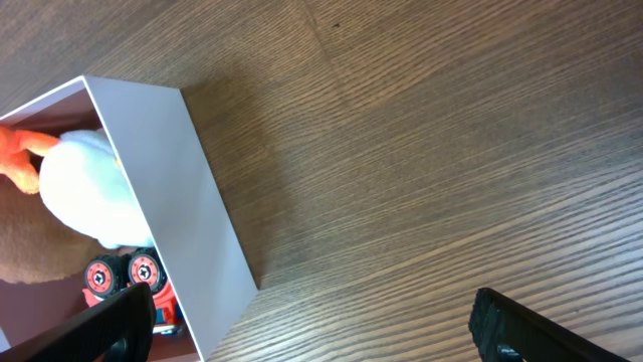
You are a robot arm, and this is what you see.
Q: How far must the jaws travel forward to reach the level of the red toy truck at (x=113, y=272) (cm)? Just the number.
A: 12
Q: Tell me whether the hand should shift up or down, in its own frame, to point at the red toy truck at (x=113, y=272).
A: down
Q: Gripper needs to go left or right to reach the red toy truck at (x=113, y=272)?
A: left
